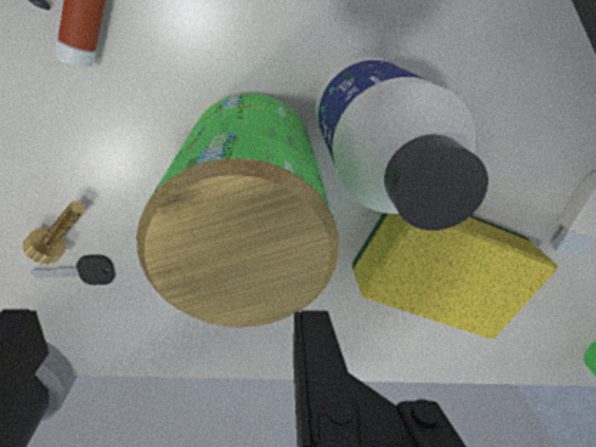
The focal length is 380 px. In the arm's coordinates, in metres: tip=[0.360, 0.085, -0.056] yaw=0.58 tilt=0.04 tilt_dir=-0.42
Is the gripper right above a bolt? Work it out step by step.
Bolt: at (50, 242)
Going straight down, the gripper lands at: (196, 241)
Gap right in the picture ≈ -0.113 m
Gap up in the picture ≈ -0.065 m
Picture right, in the arm's axes = (cos(yaw), sin(yaw)) = (cos(0.58), sin(0.58)) = (0.836, 0.548)
Picture up, in the arm's axes = (-sin(yaw), cos(yaw)) = (-0.548, 0.836)
Move = gap right × picture right + gap up × picture up = -0.113 × (0.836, 0.548) + (-0.065) × (-0.548, 0.836) = (-0.059, -0.116) m
Target = tip + move = (0.360, 0.085) + (-0.059, -0.116) = (0.301, -0.031) m
Length of the move = √((-0.059)² + (-0.116)²) = 0.130 m
Lined up (within 0.02 m)? 0.130 ≥ 0.02, so no
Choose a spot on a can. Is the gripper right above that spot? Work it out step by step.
Can: at (241, 218)
Going straight down, the gripper lands at: (196, 241)
Gap right in the picture ≈ 0.015 m
Gap up in the picture ≈ 0.009 m
Picture right, in the arm's axes = (cos(yaw), sin(yaw)) = (cos(0.58), sin(0.58)) = (0.836, 0.548)
Picture up, in the arm's axes = (-sin(yaw), cos(yaw)) = (-0.548, 0.836)
Move = gap right × picture right + gap up × picture up = 0.015 × (0.836, 0.548) + 0.009 × (-0.548, 0.836) = (0.008, 0.016) m
Target = tip + move = (0.360, 0.085) + (0.008, 0.016) = (0.368, 0.101) m
Length of the move = √(0.008² + 0.016²) = 0.018 m
Lined up (within 0.02 m)? 0.018 < 0.02, so yes
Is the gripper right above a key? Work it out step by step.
Key: at (83, 270)
Going straight down, the gripper lands at: (196, 241)
Gap right in the picture ≈ -0.104 m
Gap up in the picture ≈ -0.095 m
Picture right, in the arm's axes = (cos(yaw), sin(yaw)) = (cos(0.58), sin(0.58)) = (0.836, 0.548)
Picture up, in the arm's axes = (-sin(yaw), cos(yaw)) = (-0.548, 0.836)
Move = gap right × picture right + gap up × picture up = -0.104 × (0.836, 0.548) + (-0.095) × (-0.548, 0.836) = (-0.035, -0.136) m
Target = tip + move = (0.360, 0.085) + (-0.035, -0.136) = (0.325, -0.051) m
Length of the move = √((-0.035)² + (-0.136)²) = 0.140 m
Lined up (within 0.02 m)? 0.140 ≥ 0.02, so no
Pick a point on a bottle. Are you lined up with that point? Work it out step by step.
Bottle: at (401, 143)
Going straight down, the gripper lands at: (196, 241)
Gap right in the picture ≈ 0.071 m
Gap up in the picture ≈ 0.032 m
Picture right, in the arm's axes = (cos(yaw), sin(yaw)) = (cos(0.58), sin(0.58)) = (0.836, 0.548)
Picture up, in the arm's axes = (-sin(yaw), cos(yaw)) = (-0.548, 0.836)
Move = gap right × picture right + gap up × picture up = 0.071 × (0.836, 0.548) + 0.032 × (-0.548, 0.836) = (0.042, 0.066) m
Target = tip + move = (0.360, 0.085) + (0.042, 0.066) = (0.402, 0.151) m
Length of the move = √(0.042² + 0.066²) = 0.078 m
Lined up (within 0.02 m)? 0.078 ≥ 0.02, so no
